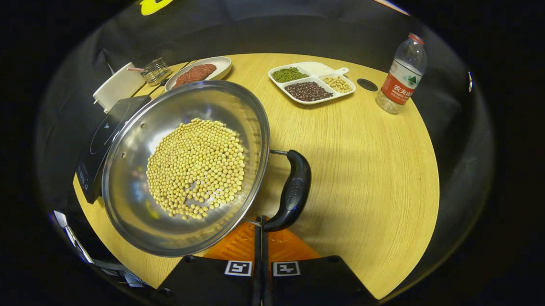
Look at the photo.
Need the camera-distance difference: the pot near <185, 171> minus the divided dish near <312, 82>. Roughly -9.0 cm
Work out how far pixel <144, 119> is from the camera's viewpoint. Roughly 19.2 cm
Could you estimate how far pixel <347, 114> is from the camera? Roughly 23.5 cm
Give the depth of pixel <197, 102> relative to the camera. Roughly 21.4 cm
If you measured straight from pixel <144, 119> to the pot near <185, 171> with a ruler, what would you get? Roughly 14.2 cm
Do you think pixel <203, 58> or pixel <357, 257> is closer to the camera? Pixel <357, 257>
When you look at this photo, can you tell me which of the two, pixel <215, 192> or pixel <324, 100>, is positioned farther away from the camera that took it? Pixel <324, 100>
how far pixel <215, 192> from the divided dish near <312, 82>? Roughly 28.3 cm
